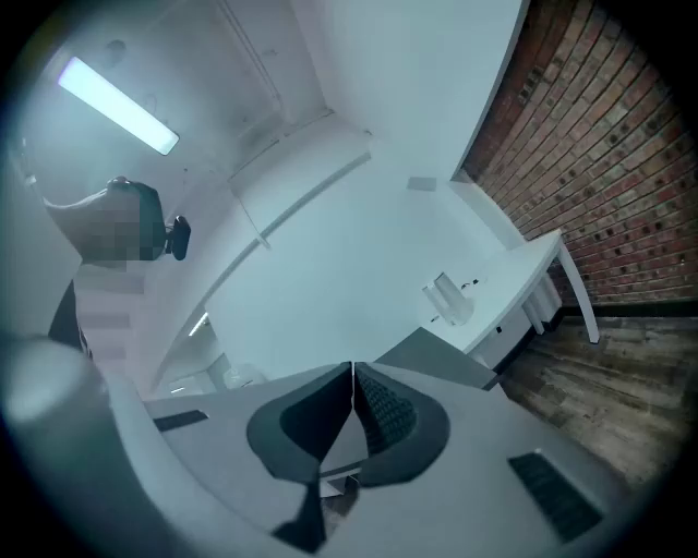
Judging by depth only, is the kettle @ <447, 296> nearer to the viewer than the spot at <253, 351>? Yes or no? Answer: yes
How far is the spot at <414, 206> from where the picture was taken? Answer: about 1.086 metres
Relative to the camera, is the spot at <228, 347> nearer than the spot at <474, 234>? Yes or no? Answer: no
